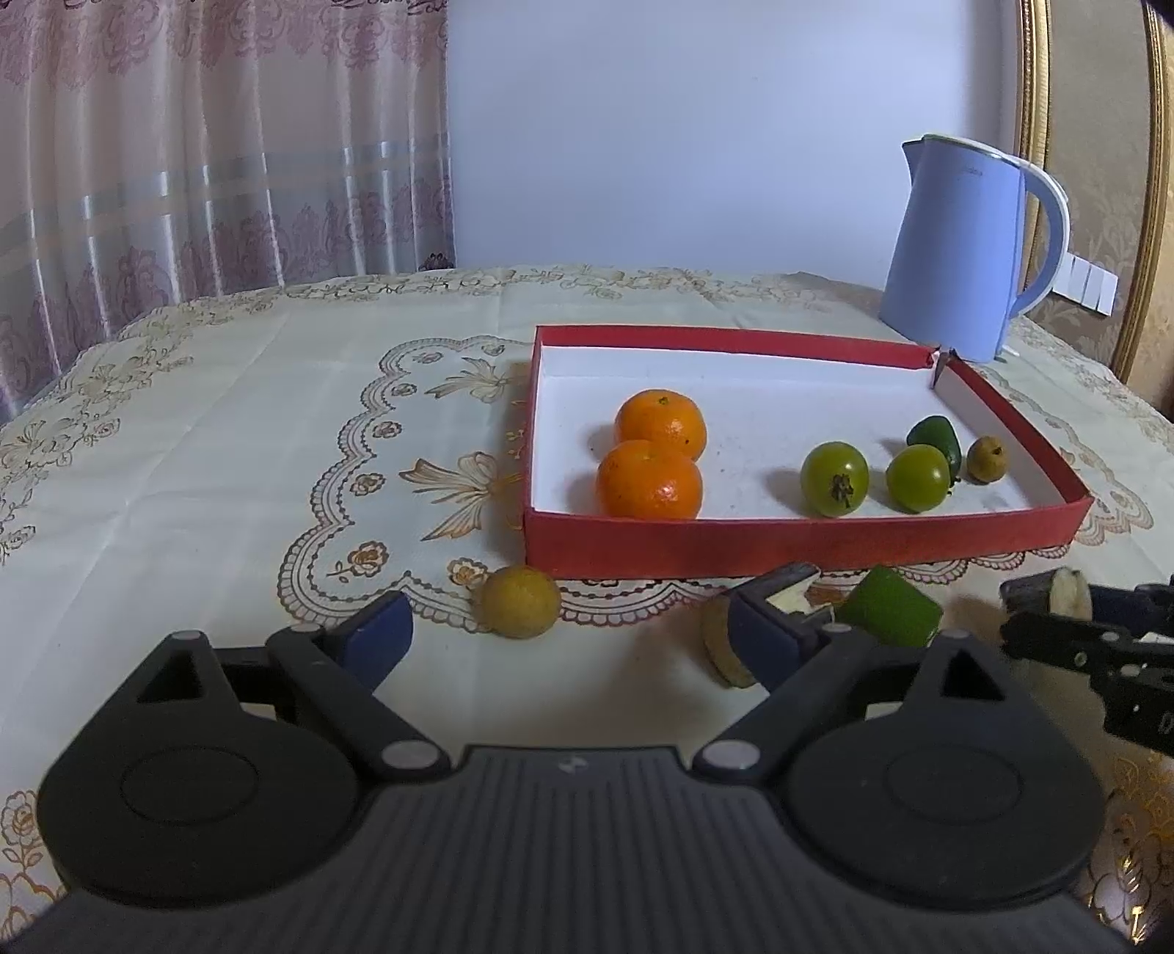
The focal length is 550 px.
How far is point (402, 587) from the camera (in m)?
0.198
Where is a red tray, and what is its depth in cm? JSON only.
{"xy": [807, 546], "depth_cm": 19.4}
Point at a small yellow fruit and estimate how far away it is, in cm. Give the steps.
Position in the image: (518, 602)
Edge pixels: (516, 564), (516, 638)
Span in pixels = 638 - 564 = 74 px
True span ≈ 2.5 cm
Depth = focal length * true span / span in pixels = 550 * 2.5 / 74 = 18.6 cm
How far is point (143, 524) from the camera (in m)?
0.215
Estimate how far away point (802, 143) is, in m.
0.887
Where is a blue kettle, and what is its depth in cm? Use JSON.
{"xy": [969, 250], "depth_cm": 40.8}
